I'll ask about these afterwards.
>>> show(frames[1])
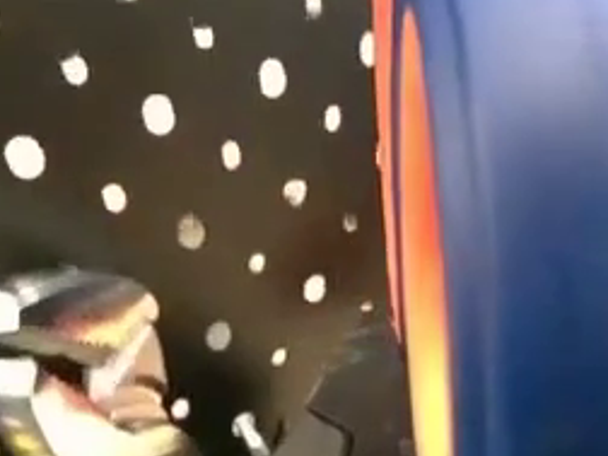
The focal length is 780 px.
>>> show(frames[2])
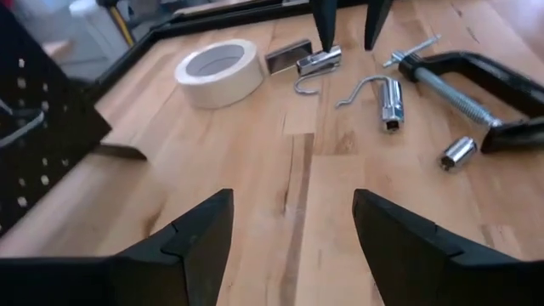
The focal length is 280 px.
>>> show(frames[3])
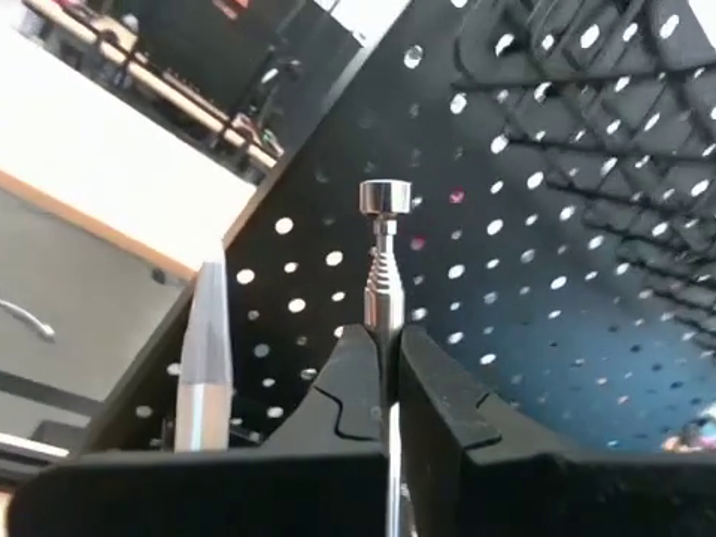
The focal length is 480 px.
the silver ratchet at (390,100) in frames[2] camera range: 0.25 metres.
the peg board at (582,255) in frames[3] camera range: 0.23 metres.
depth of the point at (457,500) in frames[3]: 0.06 metres.
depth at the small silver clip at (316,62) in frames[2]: 0.34 metres.
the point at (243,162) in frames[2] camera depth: 0.27 metres.
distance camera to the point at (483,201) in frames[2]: 0.19 metres.
